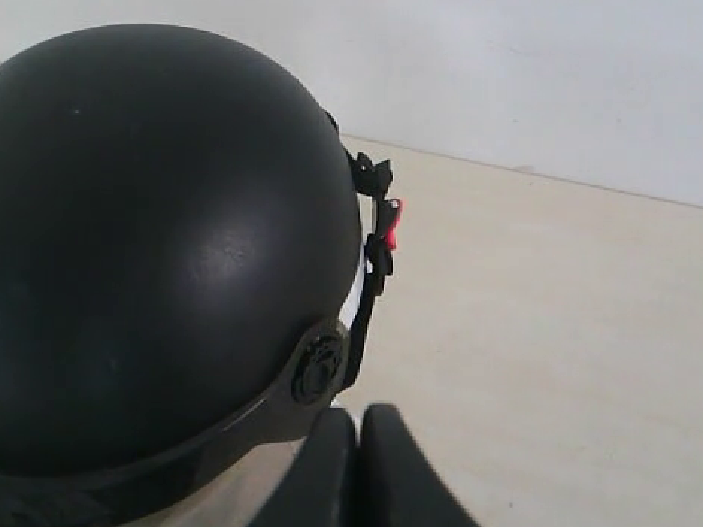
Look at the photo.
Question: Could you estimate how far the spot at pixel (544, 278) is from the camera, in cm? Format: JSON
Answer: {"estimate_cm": 69.2}

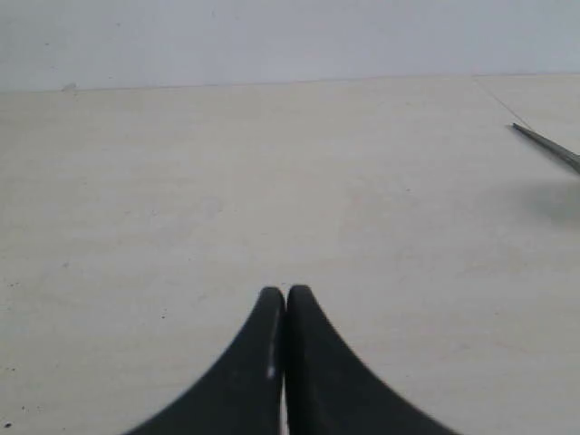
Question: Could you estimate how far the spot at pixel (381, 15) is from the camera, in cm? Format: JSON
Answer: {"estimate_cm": 60.3}

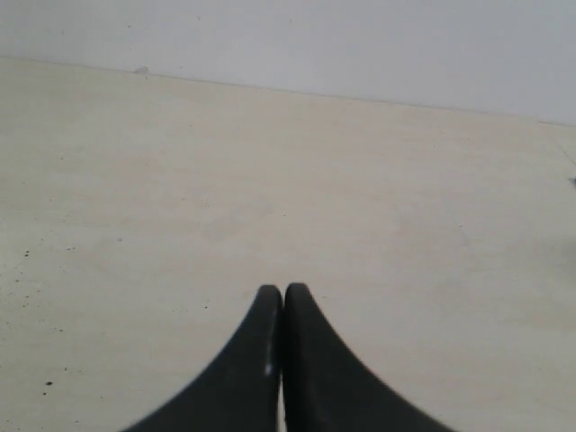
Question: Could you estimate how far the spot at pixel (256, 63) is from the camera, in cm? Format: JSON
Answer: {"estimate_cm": 63.1}

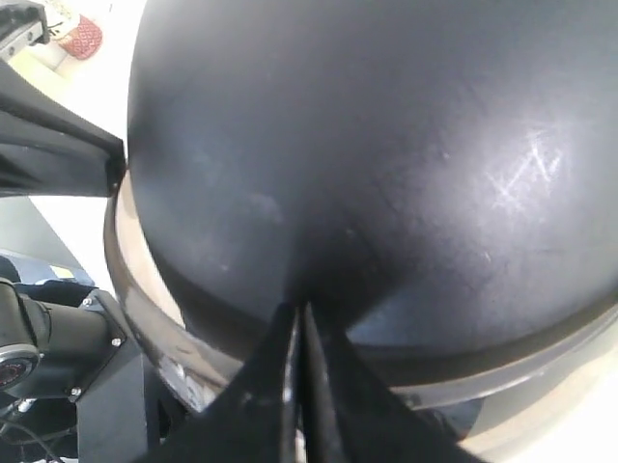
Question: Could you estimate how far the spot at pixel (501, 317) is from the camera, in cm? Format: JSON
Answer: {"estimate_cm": 11.8}

